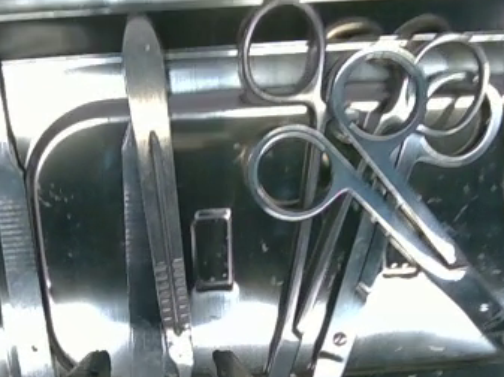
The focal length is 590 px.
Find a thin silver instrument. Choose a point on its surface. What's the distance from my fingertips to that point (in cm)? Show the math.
Where the fingertips would meet: pixel (162, 357), depth: about 14.8 cm
Thin silver instrument: pixel (144, 65), depth: about 16.9 cm
Ahead = object depth - fingertip depth = 16.9 - 14.8 = 2.1 cm
Right of the fingertips: about -0.7 cm
Down from the fingertips: about -8.1 cm
Distance = sqrt(ahead^2 + right^2 + down^2) = sqrt(2.1^2 + (-0.7)^2 + (-8.1)^2) = 8.4 cm
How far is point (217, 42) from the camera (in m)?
0.17
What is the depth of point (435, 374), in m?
0.20
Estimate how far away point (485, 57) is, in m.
0.17
